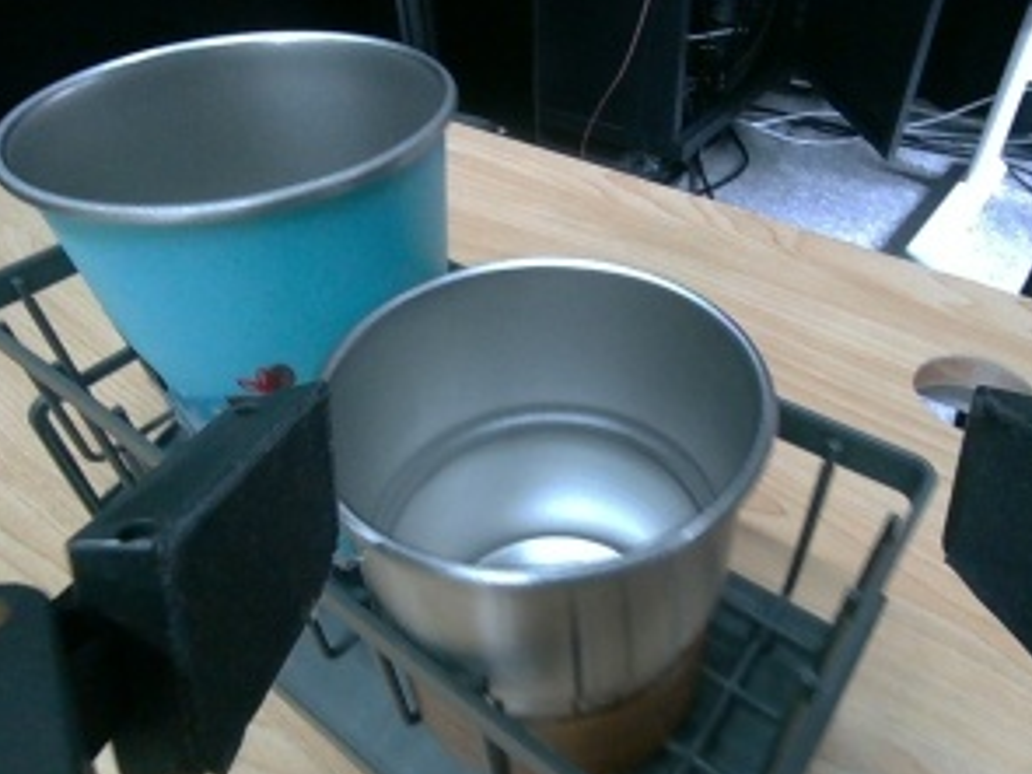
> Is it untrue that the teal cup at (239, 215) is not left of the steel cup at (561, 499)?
Yes.
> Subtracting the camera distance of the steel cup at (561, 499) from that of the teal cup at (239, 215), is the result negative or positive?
Negative.
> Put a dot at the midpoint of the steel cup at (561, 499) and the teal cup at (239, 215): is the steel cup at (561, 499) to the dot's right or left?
Right.
